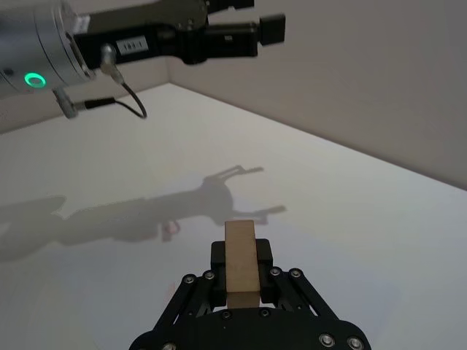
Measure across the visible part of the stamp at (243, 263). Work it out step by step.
Real size ≈ 1.7 cm
Edges: (225, 264), (258, 263)
Size in the image = √((258 − 225)² + (264 − 263)²) = 33 px
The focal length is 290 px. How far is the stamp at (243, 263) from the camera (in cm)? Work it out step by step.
Distance = focal length × real size / size in the image = 290 × 1.7 / 33 = 14.9 cm
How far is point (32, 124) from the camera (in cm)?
58.9
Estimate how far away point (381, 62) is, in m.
0.366
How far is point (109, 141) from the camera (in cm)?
50.4
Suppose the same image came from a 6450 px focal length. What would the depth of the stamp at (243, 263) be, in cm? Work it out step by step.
Distance = focal length × real size / size in the image = 6450 × 1.7 / 33 = 332.3 cm
